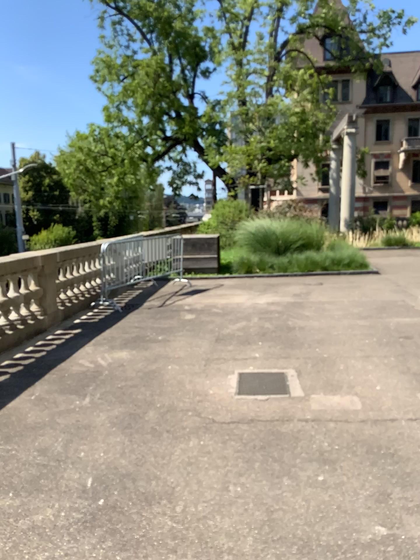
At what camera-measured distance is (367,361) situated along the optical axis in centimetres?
423

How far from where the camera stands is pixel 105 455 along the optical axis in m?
2.92

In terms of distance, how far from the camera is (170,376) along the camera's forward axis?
4.25m

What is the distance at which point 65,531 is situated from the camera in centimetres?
222

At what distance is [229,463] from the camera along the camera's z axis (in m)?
2.74

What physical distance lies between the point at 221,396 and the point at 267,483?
125 centimetres

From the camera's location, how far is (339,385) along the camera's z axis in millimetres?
3760

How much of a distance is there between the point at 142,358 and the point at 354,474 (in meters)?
2.73

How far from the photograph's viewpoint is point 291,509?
2.29 m

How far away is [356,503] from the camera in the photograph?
231 cm

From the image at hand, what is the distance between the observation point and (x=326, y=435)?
9.84ft

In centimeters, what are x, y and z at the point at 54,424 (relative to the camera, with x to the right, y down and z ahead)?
(-115, 112, 340)

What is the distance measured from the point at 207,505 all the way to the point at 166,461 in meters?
0.51

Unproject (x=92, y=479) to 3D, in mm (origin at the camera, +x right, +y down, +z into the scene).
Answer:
(-681, 1192, 2662)

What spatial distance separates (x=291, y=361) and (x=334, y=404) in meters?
1.02

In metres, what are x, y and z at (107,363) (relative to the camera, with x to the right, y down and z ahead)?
(-1.05, 0.92, 4.74)
